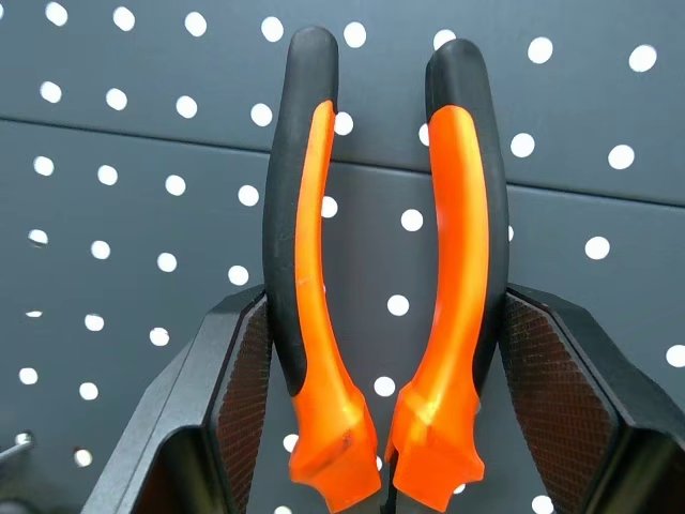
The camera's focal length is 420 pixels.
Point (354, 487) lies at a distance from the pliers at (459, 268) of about 0.049 meters.
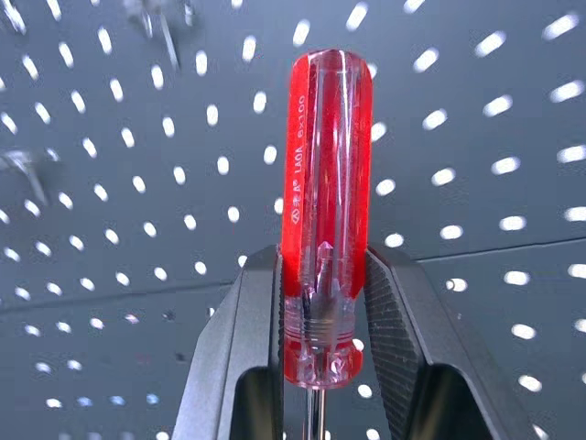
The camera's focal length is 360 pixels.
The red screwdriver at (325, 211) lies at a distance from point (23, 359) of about 0.212 meters.
